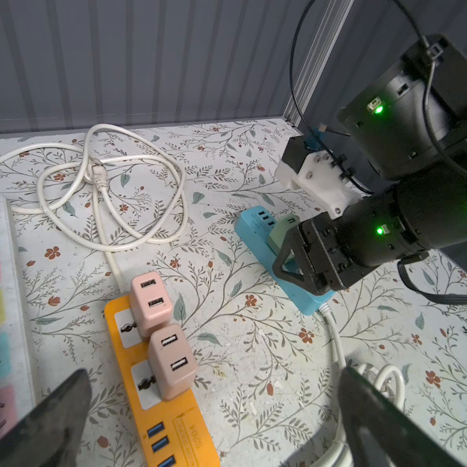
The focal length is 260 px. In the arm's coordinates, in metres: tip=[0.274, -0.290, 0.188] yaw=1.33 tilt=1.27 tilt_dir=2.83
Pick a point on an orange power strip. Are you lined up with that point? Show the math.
Orange power strip: at (172, 420)
Where the gripper would land, going straight down: (168, 449)
Gap right in the picture ≈ 0.001 m
Gap up in the picture ≈ 0.017 m
Picture right, in the arm's axes = (cos(yaw), sin(yaw)) = (cos(1.33), sin(1.33)) = (0.238, 0.971)
Picture up, in the arm's axes = (-sin(yaw), cos(yaw)) = (-0.971, 0.238)
Move = gap right * picture right + gap up * picture up = 0.001 * (0.238, 0.971) + 0.017 * (-0.971, 0.238) = (-0.016, 0.005) m
Goal = tip + move = (0.274, -0.290) + (-0.016, 0.005) = (0.258, -0.285) m
Length of the move = sqrt((-0.016)^2 + 0.005^2) = 0.017 m
Lined up (within 0.02 m)? 0.017 < 0.02, so yes
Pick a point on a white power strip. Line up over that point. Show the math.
White power strip: at (12, 385)
Where the gripper would land, going straight down: (168, 449)
Gap right in the picture ≈ -0.122 m
Gap up in the picture ≈ 0.033 m
Picture right, in the arm's axes = (cos(yaw), sin(yaw)) = (cos(1.33), sin(1.33)) = (0.238, 0.971)
Picture up, in the arm's axes = (-sin(yaw), cos(yaw)) = (-0.971, 0.238)
Move = gap right * picture right + gap up * picture up = -0.122 * (0.238, 0.971) + 0.033 * (-0.971, 0.238) = (-0.061, -0.111) m
Goal = tip + move = (0.274, -0.290) + (-0.061, -0.111) = (0.213, -0.401) m
Length of the move = sqrt((-0.061)^2 + (-0.111)^2) = 0.127 m
Already lined up (within 0.02 m)? 0.127 >= 0.02, so no
